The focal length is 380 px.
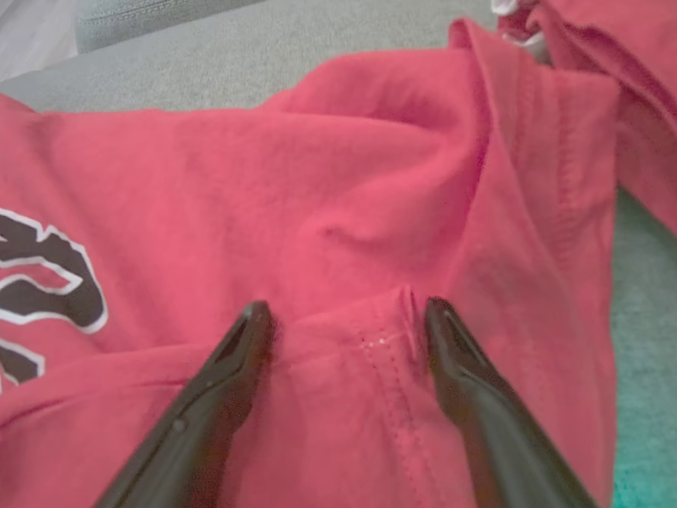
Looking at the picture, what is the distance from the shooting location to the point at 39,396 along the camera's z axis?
0.293ft

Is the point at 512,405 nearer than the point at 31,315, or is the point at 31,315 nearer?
the point at 512,405

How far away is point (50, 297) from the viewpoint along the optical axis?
109mm

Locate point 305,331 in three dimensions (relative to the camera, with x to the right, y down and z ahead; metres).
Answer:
(-0.009, 0.020, 0.100)

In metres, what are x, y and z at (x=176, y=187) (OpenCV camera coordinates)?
(-0.053, -0.022, 0.128)

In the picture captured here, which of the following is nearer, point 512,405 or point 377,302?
point 512,405

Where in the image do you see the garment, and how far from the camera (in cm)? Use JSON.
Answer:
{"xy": [232, 187], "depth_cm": 12.5}

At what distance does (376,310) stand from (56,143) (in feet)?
0.46

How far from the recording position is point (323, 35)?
0.665ft

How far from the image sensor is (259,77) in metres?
0.19

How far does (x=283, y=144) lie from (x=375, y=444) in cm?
8.9

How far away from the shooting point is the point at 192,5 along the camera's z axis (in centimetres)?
38.5

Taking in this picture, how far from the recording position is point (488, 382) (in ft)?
0.24

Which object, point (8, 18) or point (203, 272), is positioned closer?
point (203, 272)

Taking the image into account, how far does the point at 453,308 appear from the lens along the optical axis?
0.306 ft

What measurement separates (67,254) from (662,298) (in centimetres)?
17.2

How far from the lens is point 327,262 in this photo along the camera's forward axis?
0.11 meters

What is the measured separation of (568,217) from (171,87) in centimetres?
18.9
